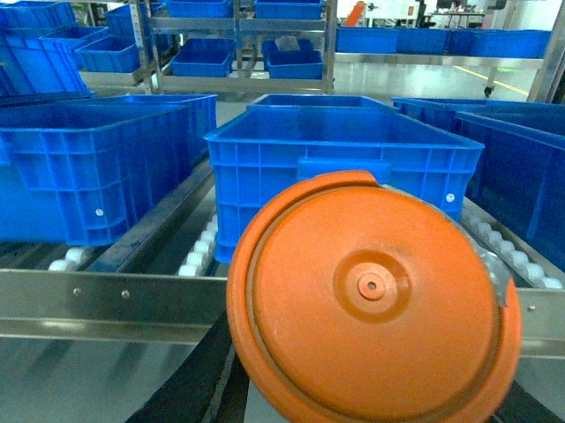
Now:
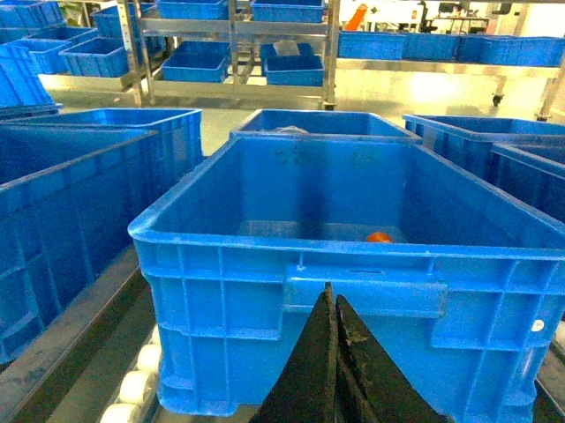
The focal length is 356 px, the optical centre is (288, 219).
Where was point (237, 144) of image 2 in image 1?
[254, 113]
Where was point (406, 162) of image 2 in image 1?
[386, 126]
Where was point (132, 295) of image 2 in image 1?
[182, 217]
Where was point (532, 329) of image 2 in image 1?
[447, 199]
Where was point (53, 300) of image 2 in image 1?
[133, 213]
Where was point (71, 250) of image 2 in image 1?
[141, 181]
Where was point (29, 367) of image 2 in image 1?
[131, 241]
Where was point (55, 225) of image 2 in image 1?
[133, 159]
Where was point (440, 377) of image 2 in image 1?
hidden
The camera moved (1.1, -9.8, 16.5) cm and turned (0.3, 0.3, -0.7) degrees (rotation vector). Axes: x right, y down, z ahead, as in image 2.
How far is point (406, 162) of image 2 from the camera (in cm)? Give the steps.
Match in image 1: (386, 126)
Lens distortion: small
Without the rotation = (386, 126) rotated by (-0.3, -0.3, 0.7) degrees = (385, 129)
Shift in y = 129 - 162 = -33 px
Pixels from centre = 129 - 219 = -90 px
Depth = (focal length * move down - pixels from centre * move ahead) / shift = (356 * (-9.8) - (-90) * 16.5) / (-33) = (-3488.8 - (-1485)) / (-33) = -2003.8 / (-33) = 60.7 cm
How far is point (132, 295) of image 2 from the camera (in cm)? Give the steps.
Match in image 1: (182, 217)
Lens distortion: small
Without the rotation = (182, 217) rotated by (-0.3, -0.3, 0.7) degrees = (180, 218)
Shift in y = 218 - 295 = -77 px
Pixels from centre = 218 - 219 = -1 px
Depth = (focal length * move down - pixels from centre * move ahead) / shift = (356 * (-9.8) - (-1) * 16.5) / (-77) = (-3488.8 - (-16.5)) / (-77) = -3472.3 / (-77) = 45.1 cm
